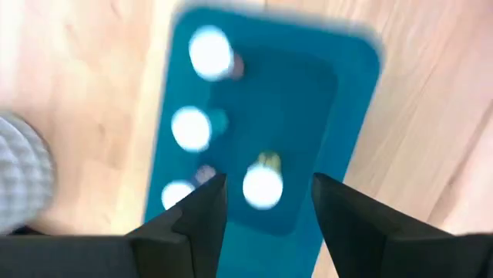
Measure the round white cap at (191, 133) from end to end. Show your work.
True size ≈ 3.0 cm
Edge pixels: (191, 106), (191, 151)
Apparent size = 151 - 106 = 45 px
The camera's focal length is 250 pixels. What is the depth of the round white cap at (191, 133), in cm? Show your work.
Depth = focal length * true size / apparent size = 250 * 3.0 / 45 = 16.7 cm
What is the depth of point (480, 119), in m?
0.190
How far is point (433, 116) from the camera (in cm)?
19.6
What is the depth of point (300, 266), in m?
0.237
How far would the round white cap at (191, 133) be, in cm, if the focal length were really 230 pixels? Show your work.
Depth = focal length * true size / apparent size = 230 * 3.0 / 45 = 15.3 cm
